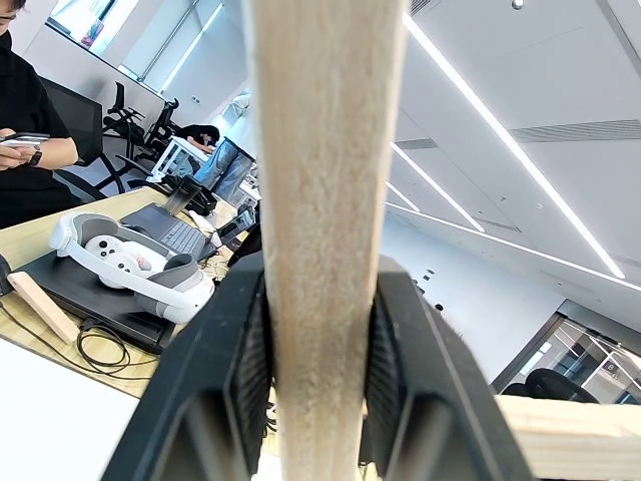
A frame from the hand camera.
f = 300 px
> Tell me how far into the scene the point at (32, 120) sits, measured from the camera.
91.8 cm
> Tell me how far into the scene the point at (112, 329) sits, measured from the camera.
52.4 cm
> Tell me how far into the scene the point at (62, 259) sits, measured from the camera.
56.9 cm
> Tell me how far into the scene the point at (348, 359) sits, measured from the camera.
7.1 cm
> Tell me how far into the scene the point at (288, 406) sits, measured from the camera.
7.7 cm
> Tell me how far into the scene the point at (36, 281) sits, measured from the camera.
49.2 cm
